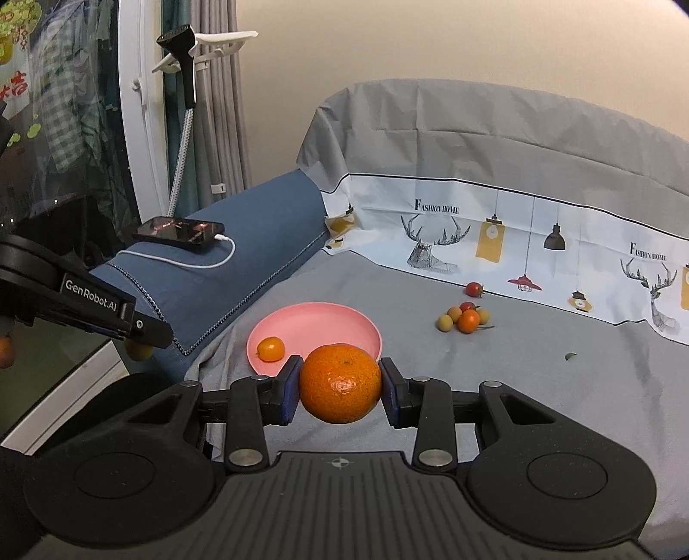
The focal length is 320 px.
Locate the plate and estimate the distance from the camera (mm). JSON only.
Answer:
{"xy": [318, 322], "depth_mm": 535}

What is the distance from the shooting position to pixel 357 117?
0.767m

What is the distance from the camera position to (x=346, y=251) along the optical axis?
0.749m

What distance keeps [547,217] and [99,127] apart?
191.6 cm

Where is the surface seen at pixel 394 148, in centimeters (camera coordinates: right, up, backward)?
(13.4, 35.6, -76.1)

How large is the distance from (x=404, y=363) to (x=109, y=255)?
2.158m

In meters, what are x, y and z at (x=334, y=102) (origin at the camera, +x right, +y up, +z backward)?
(-0.019, 0.509, -0.777)

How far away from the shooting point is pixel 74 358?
88.1 cm

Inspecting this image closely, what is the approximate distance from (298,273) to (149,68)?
981 mm

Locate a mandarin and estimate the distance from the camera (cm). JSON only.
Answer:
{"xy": [340, 383], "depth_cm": 11.7}

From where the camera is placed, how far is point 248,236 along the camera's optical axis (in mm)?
552

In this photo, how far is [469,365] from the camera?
452 mm

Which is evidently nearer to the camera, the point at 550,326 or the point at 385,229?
the point at 550,326

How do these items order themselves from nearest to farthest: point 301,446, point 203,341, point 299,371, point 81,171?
point 299,371
point 301,446
point 203,341
point 81,171

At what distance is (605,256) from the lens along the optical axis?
0.595 m

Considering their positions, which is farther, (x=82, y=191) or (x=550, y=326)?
(x=82, y=191)

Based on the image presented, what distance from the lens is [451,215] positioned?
747 mm

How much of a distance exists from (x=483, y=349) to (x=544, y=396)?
0.133m

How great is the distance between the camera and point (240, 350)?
0.458 m
